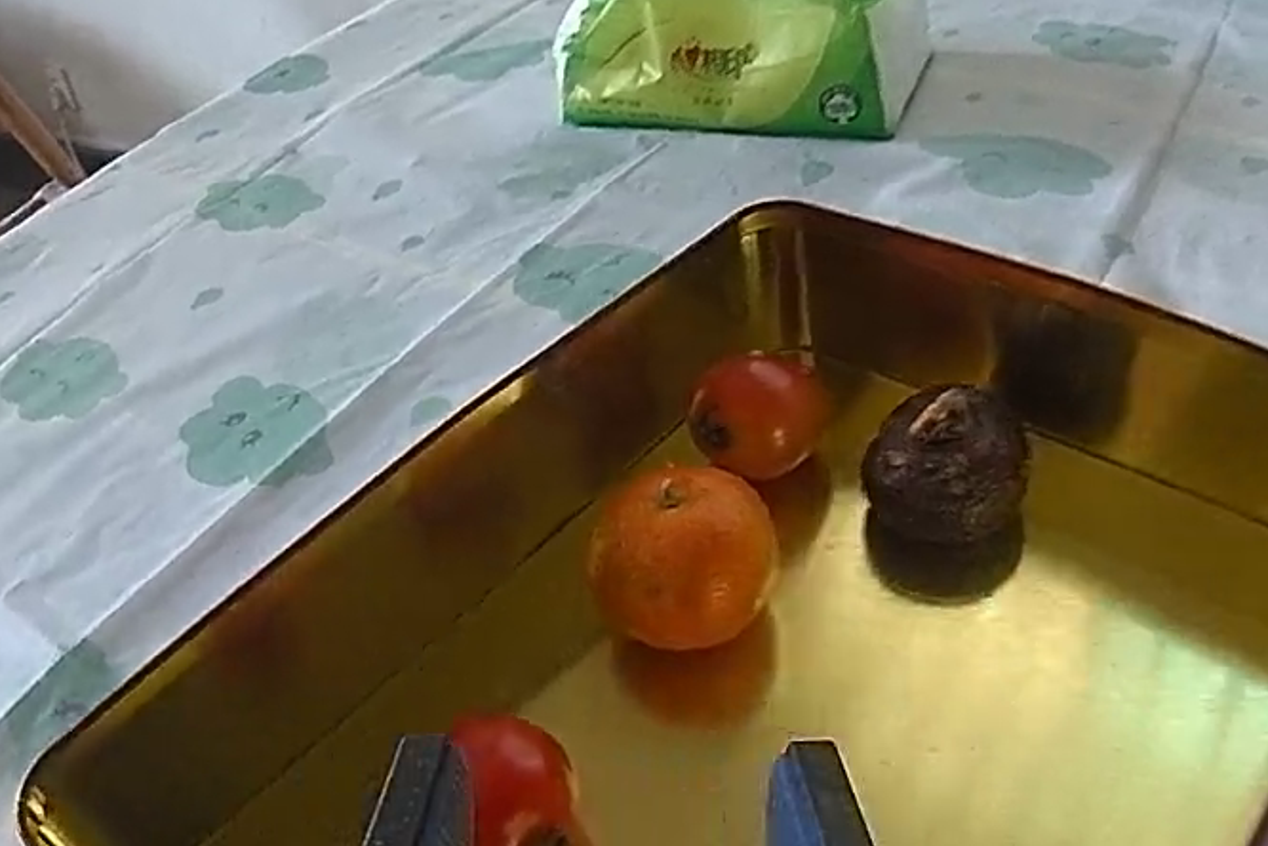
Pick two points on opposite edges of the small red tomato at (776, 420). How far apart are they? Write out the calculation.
True span ≈ 3.3 cm
Opposite edges: (699, 381), (821, 443)
Span in the image = √((821 − 699)² + (443 − 381)²) = 137 px
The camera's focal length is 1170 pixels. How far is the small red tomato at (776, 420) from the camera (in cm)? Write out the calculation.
Distance = focal length × true span / span in the image = 1170 × 3.3 / 137 = 28.2 cm
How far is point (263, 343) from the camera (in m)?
0.386
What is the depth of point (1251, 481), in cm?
24.2
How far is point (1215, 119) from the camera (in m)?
0.400
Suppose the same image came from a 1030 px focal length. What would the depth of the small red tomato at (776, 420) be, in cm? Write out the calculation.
Distance = focal length × true span / span in the image = 1030 × 3.3 / 137 = 24.8 cm
